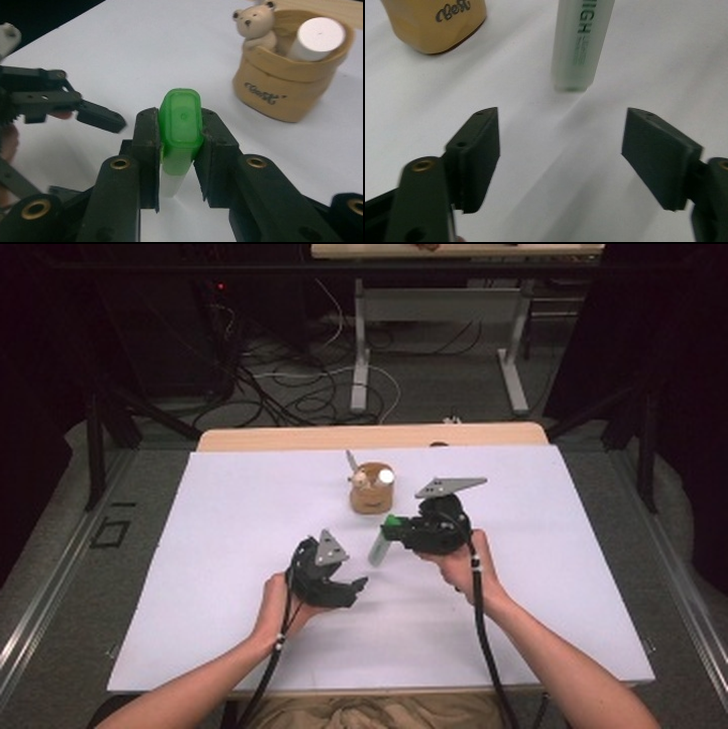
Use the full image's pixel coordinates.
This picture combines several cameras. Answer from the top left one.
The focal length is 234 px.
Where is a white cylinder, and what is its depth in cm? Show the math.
Location: (317, 35)
Edges: (312, 60), (327, 17)
Size in the image = sqrt((327 - 312)**2 + (60 - 17)**2) = 46 px
Real size ~ 2.9 cm
Distance from the camera = focal length * real size / size in the image = 234 * 2.9 / 46 = 14.8 cm
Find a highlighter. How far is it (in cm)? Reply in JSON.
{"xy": [180, 125], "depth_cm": 8.8}
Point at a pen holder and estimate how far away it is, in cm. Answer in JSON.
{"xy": [293, 78], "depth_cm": 18.1}
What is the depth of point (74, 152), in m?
0.26
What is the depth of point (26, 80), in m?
0.18
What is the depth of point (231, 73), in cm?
28.4
